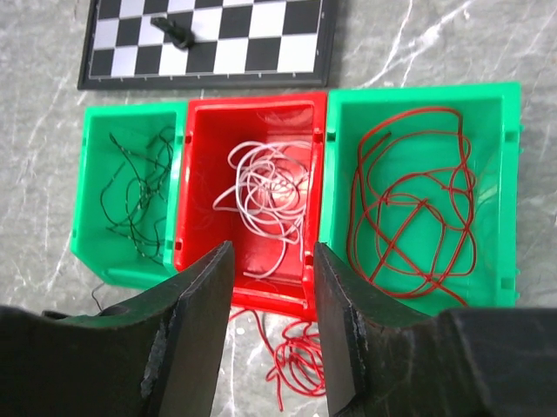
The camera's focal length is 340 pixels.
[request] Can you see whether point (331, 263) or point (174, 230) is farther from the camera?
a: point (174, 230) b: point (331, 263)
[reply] a
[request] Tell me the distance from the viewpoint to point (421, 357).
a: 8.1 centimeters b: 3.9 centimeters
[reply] b
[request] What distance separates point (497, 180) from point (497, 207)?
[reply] 1.7 centimeters
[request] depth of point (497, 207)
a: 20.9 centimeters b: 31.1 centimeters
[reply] a
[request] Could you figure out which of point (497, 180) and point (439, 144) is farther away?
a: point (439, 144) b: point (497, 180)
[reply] a
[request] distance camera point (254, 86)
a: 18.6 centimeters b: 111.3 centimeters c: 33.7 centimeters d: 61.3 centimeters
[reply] c
